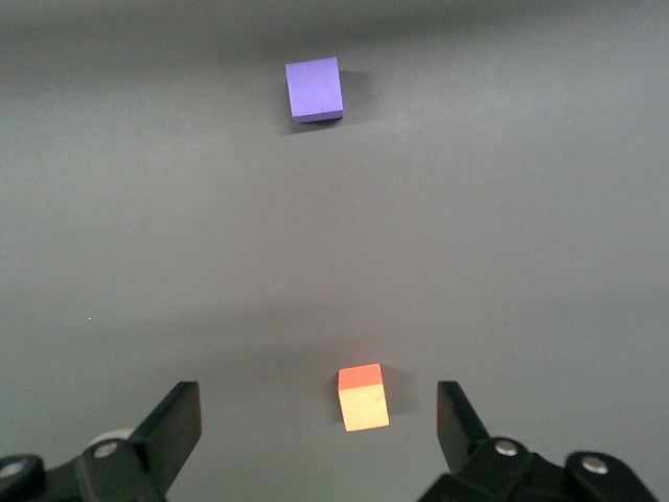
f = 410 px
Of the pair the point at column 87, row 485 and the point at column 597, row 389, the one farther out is the point at column 597, row 389.
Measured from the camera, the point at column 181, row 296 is 58.2 centimetres away.
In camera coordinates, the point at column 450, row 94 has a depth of 52.1 centimetres.
